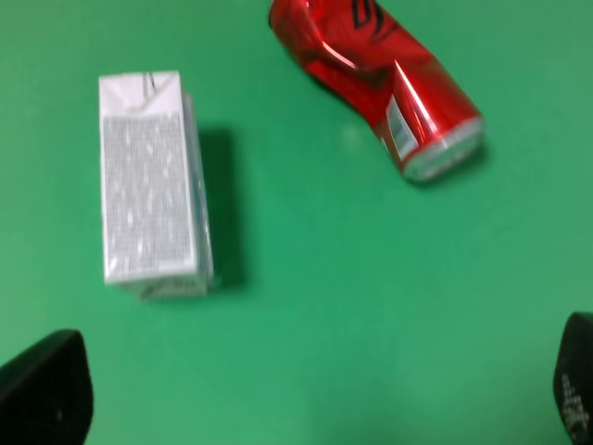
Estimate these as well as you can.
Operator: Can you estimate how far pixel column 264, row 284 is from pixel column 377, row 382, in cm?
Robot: 8.4 cm
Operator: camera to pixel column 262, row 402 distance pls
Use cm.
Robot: 30.5 cm
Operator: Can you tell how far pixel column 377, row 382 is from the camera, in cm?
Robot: 31.5 cm
